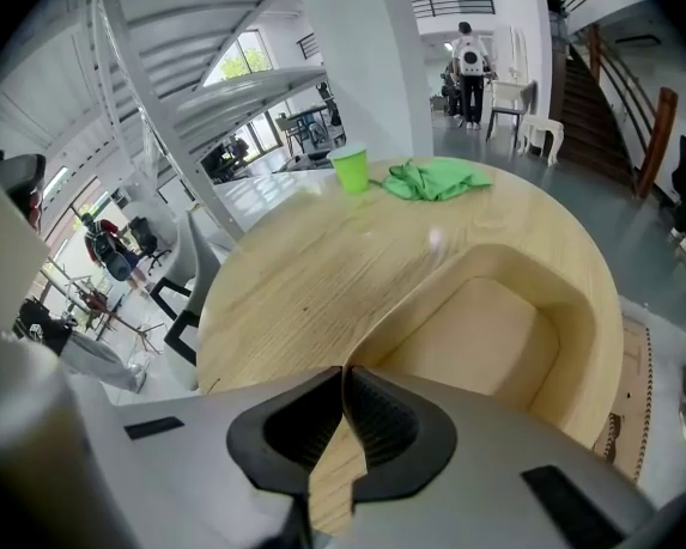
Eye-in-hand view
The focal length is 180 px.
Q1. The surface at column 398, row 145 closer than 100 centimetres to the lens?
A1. Yes

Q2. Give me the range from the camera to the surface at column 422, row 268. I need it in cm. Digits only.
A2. 18

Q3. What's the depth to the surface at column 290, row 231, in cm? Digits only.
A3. 31

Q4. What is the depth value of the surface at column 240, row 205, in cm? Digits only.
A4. 86

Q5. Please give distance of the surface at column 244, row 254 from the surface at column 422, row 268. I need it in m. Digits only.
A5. 0.30

